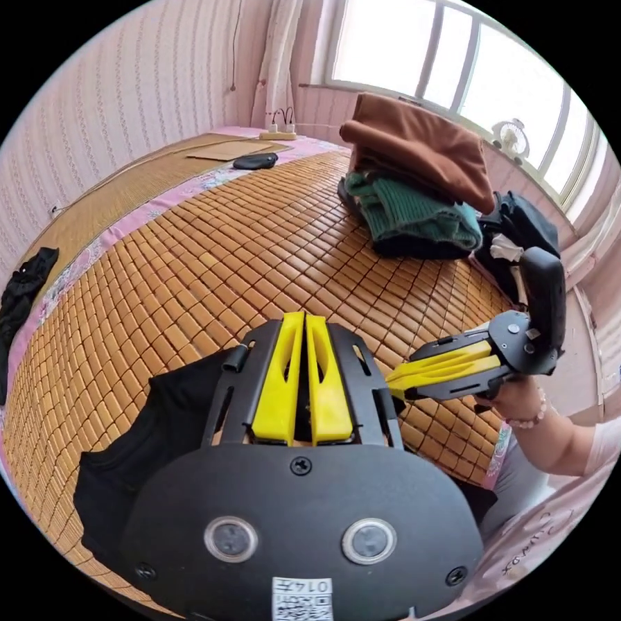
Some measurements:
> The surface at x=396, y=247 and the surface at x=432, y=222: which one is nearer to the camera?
The surface at x=432, y=222.
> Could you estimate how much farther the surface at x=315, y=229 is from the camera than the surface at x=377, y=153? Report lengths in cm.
About 15.4 centimetres.
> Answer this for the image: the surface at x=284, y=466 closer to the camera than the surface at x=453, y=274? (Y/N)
Y.
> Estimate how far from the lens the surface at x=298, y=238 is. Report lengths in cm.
About 43.9 centimetres.
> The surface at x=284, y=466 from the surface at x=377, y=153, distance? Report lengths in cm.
About 48.0 centimetres.
